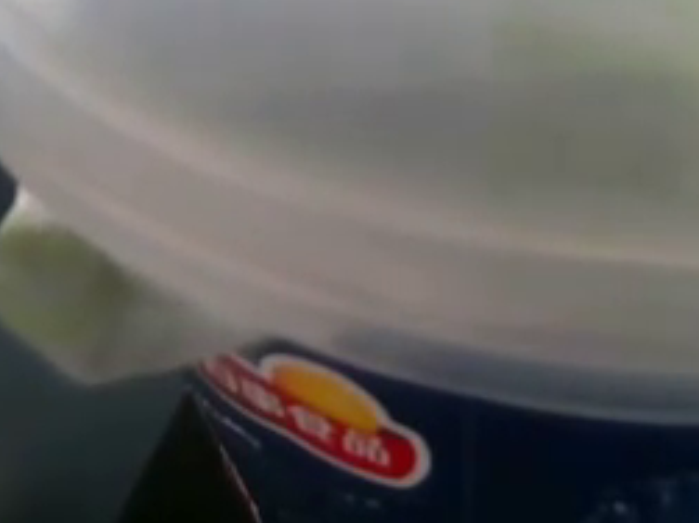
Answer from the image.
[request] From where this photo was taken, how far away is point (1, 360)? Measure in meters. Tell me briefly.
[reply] The distance from the camera to point (1, 360) is 0.332 meters.
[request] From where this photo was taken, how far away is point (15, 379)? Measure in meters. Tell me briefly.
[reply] The distance from the camera to point (15, 379) is 0.326 meters.
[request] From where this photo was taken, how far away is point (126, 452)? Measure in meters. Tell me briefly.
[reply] The distance from the camera to point (126, 452) is 0.302 meters.
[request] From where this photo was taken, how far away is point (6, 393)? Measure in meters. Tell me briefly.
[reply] The distance from the camera to point (6, 393) is 0.323 meters.
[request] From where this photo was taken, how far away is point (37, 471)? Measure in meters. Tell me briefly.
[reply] The distance from the camera to point (37, 471) is 0.304 meters.
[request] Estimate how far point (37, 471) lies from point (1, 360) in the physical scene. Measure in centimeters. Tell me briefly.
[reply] The Euclidean distance from point (1, 360) to point (37, 471) measures 4.8 centimeters.
